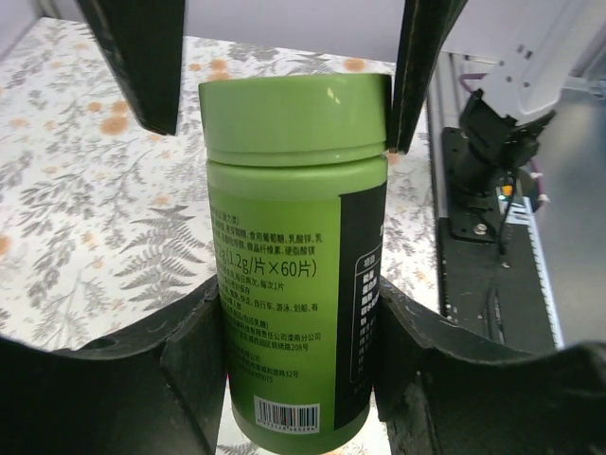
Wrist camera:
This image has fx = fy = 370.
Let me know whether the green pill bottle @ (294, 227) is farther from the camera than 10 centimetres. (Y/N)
N.
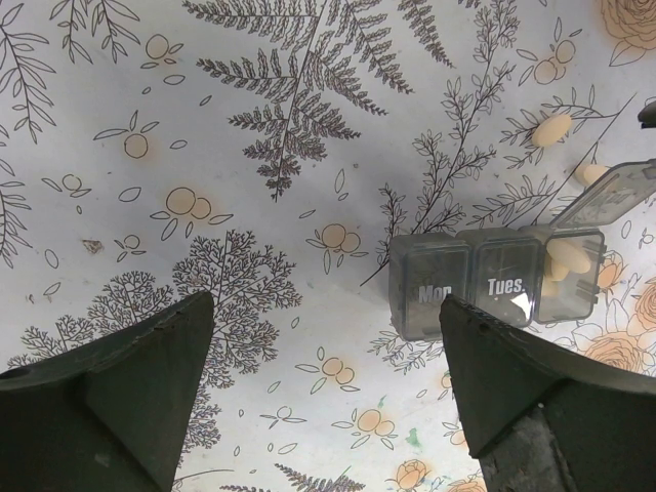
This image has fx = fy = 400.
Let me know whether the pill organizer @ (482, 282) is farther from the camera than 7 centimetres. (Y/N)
Y.
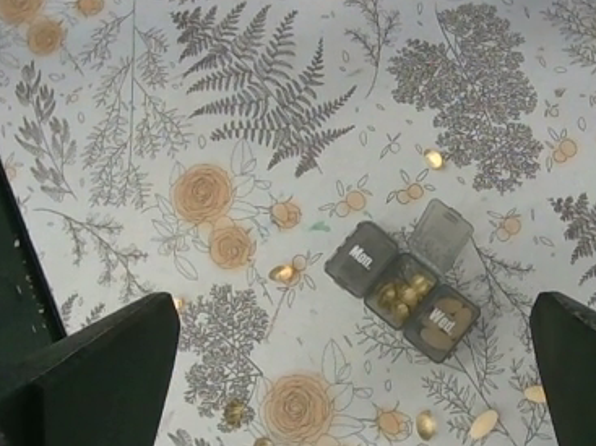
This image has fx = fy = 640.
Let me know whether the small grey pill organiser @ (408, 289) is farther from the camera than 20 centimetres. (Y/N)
Y.
